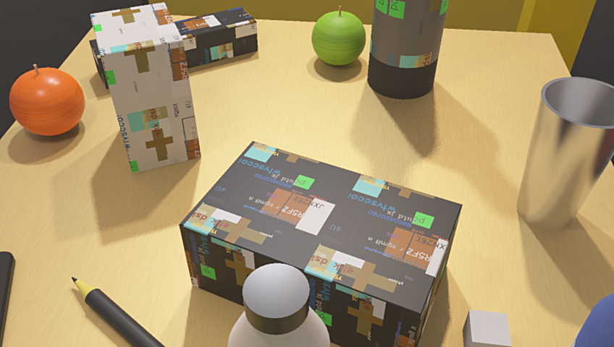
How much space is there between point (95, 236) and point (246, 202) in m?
0.152

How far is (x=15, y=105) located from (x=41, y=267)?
6.96 inches

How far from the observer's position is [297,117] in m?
0.595

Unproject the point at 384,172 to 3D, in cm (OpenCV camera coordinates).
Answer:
(7.2, -0.1, 53.0)

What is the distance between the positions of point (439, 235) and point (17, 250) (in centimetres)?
33.4

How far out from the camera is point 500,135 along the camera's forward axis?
1.879ft

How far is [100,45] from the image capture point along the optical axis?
1.488 ft

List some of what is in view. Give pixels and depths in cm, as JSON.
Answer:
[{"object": "cup", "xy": [566, 150], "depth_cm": 41.4}, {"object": "box", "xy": [328, 236], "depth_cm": 37.7}]

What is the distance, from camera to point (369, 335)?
1.207ft

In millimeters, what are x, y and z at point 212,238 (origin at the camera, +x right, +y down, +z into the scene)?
(-63, 44, 378)

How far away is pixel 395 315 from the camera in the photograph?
0.342 m

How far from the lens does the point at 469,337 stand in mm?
376

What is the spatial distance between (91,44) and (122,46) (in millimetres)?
202

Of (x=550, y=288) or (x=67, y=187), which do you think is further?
(x=67, y=187)

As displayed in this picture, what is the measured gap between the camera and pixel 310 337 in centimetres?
26.4

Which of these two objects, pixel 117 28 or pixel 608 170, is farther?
pixel 608 170

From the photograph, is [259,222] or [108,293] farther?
[108,293]

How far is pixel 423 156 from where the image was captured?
1.796ft
